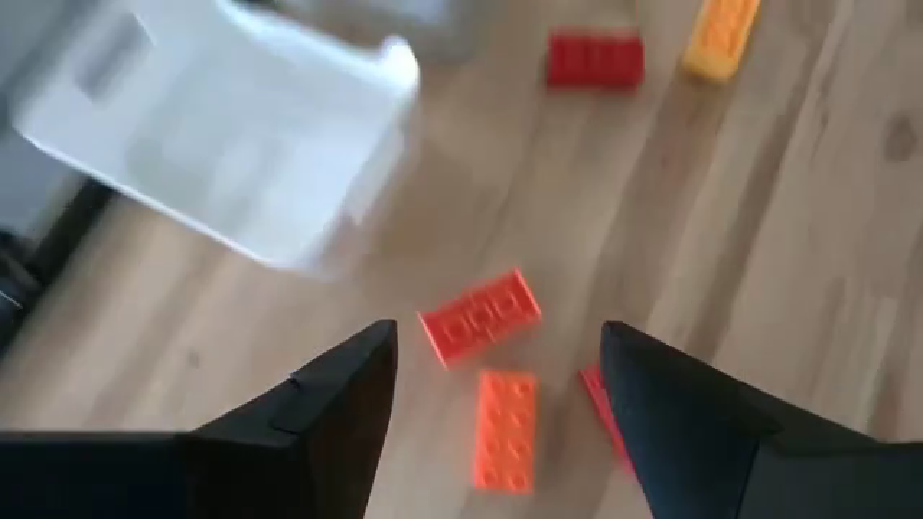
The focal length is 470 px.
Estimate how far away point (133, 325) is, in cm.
30.2
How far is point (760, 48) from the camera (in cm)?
32.6
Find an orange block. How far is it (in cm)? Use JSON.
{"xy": [505, 427], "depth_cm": 25.7}
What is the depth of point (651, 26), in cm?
33.5
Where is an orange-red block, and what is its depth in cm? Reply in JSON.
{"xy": [479, 316], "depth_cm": 27.3}
